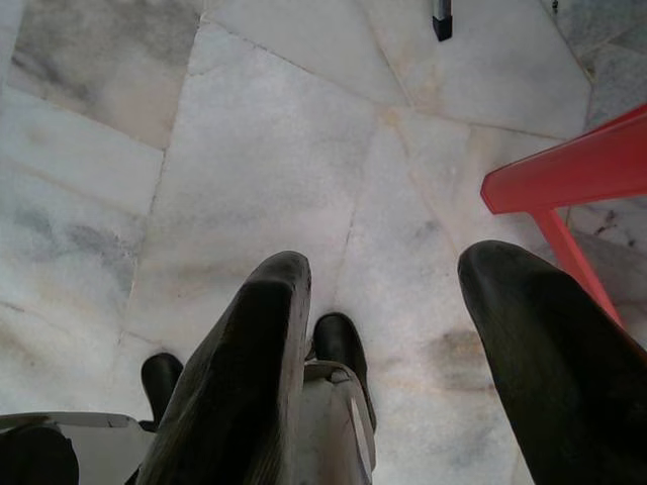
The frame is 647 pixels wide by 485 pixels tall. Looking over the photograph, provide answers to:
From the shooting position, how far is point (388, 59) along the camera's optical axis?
0.649 metres

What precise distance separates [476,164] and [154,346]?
1.915 ft

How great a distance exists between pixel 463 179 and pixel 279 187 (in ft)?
0.946

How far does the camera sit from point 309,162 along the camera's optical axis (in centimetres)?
65.0

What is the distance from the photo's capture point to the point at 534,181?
492 millimetres

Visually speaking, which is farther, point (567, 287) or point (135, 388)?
point (135, 388)

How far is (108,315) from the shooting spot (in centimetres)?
65.6

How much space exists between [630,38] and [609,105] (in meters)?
0.108

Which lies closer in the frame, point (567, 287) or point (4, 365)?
point (567, 287)

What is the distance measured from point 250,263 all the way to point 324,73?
326mm

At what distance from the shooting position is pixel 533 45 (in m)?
0.637

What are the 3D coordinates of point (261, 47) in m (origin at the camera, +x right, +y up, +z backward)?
(-0.104, 0.313, -0.661)

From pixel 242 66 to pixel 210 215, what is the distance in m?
0.249

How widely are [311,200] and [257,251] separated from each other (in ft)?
0.386

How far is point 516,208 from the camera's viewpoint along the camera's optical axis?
1.830ft

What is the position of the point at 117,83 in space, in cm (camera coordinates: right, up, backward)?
(-34.5, 26.1, -67.4)

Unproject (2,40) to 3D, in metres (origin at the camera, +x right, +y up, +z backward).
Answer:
(-0.549, 0.340, -0.694)

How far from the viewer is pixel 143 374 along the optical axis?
0.642 m

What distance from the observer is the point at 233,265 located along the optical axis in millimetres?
649

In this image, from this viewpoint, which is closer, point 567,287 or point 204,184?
point 567,287

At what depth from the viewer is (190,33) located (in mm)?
669
